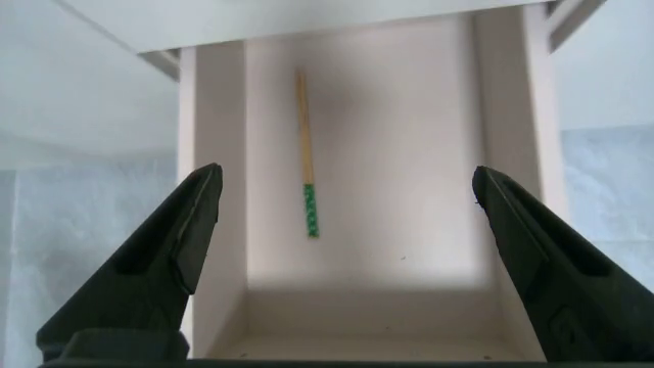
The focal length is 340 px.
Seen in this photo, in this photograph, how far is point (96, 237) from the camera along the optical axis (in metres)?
0.901

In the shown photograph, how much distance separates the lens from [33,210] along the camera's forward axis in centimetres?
95.0

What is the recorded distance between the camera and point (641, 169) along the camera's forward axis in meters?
0.691

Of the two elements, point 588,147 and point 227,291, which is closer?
point 227,291

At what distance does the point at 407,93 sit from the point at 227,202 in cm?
28.1

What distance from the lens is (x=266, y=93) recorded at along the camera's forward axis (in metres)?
0.489

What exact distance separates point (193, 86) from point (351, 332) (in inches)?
14.05

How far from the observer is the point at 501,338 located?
40.0 cm

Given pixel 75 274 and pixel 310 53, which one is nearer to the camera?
pixel 310 53

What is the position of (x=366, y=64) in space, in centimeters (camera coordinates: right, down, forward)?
(5.7, -16.7, 46.6)

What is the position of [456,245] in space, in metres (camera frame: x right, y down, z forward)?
(0.165, 0.078, 0.422)

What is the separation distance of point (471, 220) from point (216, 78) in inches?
14.40

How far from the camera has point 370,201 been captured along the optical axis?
1.487ft

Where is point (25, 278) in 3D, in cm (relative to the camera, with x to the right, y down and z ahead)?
(-84.8, 26.6, 93.4)

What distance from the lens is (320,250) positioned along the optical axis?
0.456 m

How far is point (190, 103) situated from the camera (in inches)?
14.50

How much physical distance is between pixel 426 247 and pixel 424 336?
0.362 feet

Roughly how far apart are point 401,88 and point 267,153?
210 mm

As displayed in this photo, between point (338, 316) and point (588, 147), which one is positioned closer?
point (338, 316)

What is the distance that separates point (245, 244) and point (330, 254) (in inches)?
4.76

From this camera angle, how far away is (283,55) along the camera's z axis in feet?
1.595
